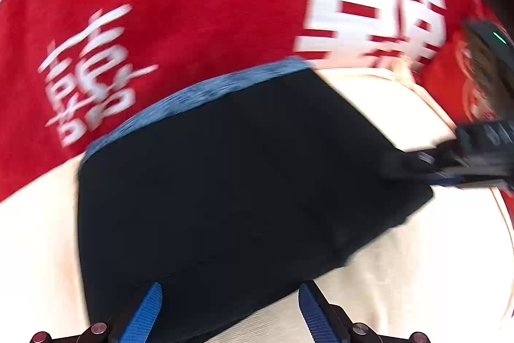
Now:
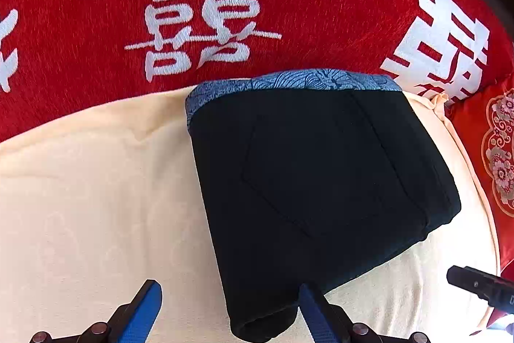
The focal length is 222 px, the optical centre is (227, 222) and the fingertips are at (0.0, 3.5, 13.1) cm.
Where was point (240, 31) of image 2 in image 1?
[115, 81]
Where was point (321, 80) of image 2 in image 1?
[191, 97]
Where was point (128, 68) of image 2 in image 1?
[51, 142]
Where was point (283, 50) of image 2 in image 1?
[164, 79]
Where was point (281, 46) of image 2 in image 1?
[161, 75]
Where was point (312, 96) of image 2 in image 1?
[183, 119]
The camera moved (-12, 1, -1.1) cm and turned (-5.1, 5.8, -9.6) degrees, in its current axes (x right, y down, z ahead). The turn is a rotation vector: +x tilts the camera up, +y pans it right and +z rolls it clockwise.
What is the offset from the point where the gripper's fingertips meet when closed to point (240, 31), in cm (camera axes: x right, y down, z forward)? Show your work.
Match in image 1: (115, 81)
Lens distortion: too large to triangulate
Estimated depth: about 16.0 cm
Right of the camera: about 1.3 cm
Down from the camera: about -19.0 cm
From the fingertips = (right, down, depth) - fingertips = (1.3, -19.0, 16.0) - (0.0, 3.5, 13.1) = (1.3, -22.5, 2.9) cm
Between the fingers? no
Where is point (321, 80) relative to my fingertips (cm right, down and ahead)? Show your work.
Match in image 1: (191, 97)
Lens distortion: too large to triangulate
Estimated depth: about 16.8 cm
Right of the camera: about 9.1 cm
Down from the camera: about -13.7 cm
From the fingertips = (right, down, depth) - fingertips = (9.1, -13.7, 16.8) - (0.0, 3.5, 13.1) = (9.1, -17.2, 3.7) cm
Between the fingers? no
